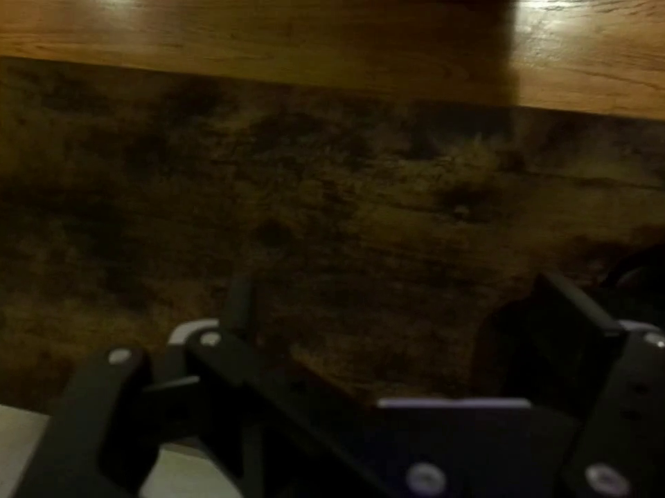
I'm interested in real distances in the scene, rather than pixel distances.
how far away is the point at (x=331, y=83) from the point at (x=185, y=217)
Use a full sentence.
Taking depth into account, the point at (x=185, y=217) and the point at (x=331, y=83) are 31.8 inches apart.

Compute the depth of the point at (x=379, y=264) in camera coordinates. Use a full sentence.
The distance from the camera to the point at (x=379, y=264) is 17.4 inches.

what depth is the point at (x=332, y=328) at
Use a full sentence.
The depth of the point at (x=332, y=328) is 17.9 inches.

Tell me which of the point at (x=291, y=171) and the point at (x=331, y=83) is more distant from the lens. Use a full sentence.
Comparing the point at (x=331, y=83) and the point at (x=291, y=171), the more distant object is the point at (x=331, y=83).

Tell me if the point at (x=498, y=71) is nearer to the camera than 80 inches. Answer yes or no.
yes

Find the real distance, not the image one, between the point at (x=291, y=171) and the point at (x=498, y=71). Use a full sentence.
The distance separating the point at (x=291, y=171) and the point at (x=498, y=71) is roughly 33.6 inches.

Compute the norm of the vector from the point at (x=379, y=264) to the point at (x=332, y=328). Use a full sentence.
The segment joining the point at (x=379, y=264) and the point at (x=332, y=328) has a length of 2.8 inches.

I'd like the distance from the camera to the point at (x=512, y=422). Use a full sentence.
The depth of the point at (x=512, y=422) is 3.7 inches.

